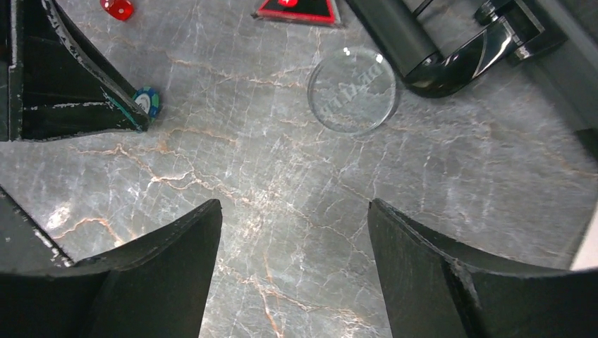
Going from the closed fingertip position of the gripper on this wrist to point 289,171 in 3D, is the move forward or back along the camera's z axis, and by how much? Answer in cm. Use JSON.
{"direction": "forward", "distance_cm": 6.6}

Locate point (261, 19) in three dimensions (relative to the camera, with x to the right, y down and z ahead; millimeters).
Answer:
(-27, -114, 229)

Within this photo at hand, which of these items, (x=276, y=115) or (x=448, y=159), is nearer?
(x=448, y=159)

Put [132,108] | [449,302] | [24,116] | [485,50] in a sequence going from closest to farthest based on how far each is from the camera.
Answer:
1. [449,302]
2. [485,50]
3. [24,116]
4. [132,108]

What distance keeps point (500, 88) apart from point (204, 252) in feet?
0.61

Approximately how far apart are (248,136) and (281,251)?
3.42 inches

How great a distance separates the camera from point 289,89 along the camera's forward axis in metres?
0.22

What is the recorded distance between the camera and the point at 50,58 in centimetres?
16.5

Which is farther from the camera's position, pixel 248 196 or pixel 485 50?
pixel 248 196

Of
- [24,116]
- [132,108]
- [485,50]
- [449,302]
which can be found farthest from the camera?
[132,108]

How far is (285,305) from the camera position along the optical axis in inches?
8.32

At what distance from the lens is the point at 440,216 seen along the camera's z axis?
18.6cm

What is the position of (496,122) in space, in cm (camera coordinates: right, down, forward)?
(11.8, -2.8, 17.9)

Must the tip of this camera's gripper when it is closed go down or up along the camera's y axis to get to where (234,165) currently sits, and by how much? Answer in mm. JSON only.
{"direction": "up", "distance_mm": 20}

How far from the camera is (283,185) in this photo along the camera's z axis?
0.711 ft

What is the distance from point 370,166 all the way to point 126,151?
0.20 m

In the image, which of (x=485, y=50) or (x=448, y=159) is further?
(x=448, y=159)

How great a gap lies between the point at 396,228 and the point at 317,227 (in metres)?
0.11

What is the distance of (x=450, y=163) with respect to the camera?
7.31 inches

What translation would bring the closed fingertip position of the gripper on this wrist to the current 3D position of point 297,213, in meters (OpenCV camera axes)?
(0.001, 0.014, 0.063)

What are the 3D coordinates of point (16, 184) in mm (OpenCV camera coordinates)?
(-277, 14, 298)

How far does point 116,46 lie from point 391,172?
0.26 metres

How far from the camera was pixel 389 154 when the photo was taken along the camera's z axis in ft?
0.65

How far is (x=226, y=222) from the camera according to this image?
22.8cm

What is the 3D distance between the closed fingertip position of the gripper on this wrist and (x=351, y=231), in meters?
0.07

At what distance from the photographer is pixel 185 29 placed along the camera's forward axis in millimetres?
249

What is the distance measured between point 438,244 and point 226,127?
182 millimetres
